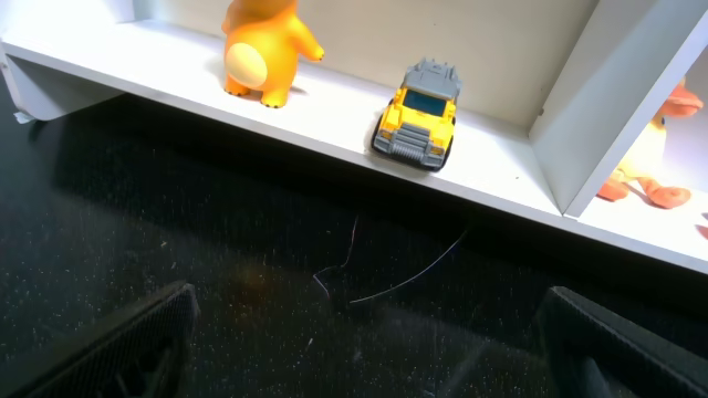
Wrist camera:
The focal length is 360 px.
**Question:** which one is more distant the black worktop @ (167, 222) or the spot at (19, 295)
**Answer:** The black worktop @ (167, 222)

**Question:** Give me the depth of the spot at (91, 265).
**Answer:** 26.8cm

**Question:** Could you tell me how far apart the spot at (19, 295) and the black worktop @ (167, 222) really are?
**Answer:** 11.0cm

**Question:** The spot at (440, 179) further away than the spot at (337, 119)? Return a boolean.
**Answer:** False

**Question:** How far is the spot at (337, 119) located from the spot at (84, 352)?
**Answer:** 30.2cm

